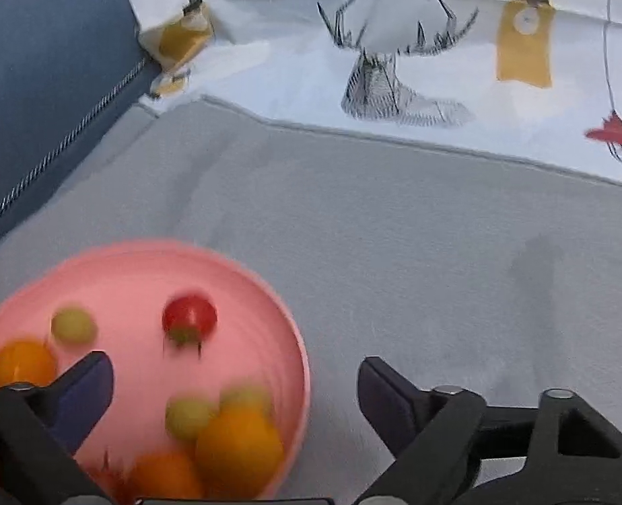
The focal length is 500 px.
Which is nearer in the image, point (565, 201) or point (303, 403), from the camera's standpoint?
point (303, 403)

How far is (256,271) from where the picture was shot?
0.314 meters

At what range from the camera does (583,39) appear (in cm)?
44.4

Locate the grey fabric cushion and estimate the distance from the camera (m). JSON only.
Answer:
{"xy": [443, 252], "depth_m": 0.321}

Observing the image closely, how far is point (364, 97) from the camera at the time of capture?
449 millimetres

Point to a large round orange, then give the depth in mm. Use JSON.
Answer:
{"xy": [239, 450], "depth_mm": 195}

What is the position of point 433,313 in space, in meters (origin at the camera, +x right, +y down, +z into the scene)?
(0.072, 0.035, 0.288)

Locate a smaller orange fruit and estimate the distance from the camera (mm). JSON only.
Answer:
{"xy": [164, 474], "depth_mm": 189}

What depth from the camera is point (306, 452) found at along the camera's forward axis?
9.03 inches

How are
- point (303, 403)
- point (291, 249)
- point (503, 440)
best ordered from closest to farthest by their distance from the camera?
point (503, 440), point (303, 403), point (291, 249)

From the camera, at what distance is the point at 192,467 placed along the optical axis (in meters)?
0.196

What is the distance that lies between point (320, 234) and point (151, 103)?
0.244m

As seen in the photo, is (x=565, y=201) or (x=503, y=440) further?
(x=565, y=201)

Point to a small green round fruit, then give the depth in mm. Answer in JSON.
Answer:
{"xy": [189, 417], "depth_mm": 219}

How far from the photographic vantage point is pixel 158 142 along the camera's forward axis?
1.315ft

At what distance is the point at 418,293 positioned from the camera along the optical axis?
0.979 feet

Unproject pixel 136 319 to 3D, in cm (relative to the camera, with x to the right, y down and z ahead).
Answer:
(-10.0, 3.9, 27.7)

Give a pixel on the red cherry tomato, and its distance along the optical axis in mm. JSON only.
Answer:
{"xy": [189, 317], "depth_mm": 259}

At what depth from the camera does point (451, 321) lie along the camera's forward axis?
28.2cm

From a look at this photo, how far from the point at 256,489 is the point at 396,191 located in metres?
0.238

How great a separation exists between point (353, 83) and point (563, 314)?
289 millimetres

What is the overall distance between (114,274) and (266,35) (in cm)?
35.6

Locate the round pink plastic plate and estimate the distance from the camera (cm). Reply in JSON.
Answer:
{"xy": [134, 276], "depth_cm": 29.3}
